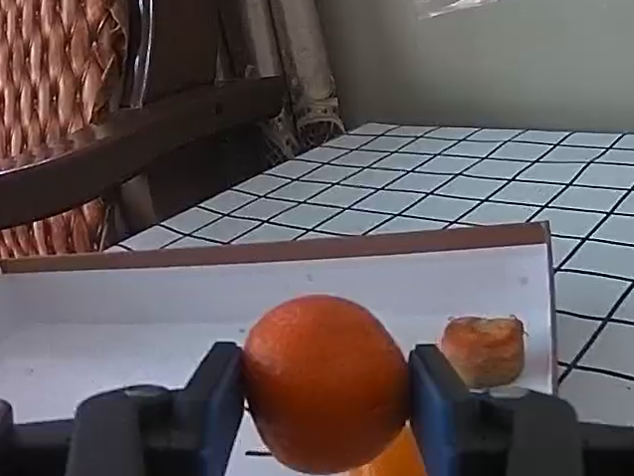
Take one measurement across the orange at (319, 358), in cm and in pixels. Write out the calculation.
True size ≈ 3.2 cm
Opposite edges: (301, 297), (352, 466)
Size in the image = √((352 - 301)² + (466 - 297)²) = 177 px
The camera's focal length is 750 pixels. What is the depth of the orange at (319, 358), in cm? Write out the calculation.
Distance = focal length · true size / size in the image = 750 · 3.2 / 177 = 13.6 cm
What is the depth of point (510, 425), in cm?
9.4
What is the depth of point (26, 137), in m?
0.85
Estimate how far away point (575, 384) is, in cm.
29.1
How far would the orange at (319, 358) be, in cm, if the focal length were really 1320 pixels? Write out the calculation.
Distance = focal length · true size / size in the image = 1320 · 3.2 / 177 = 23.9 cm
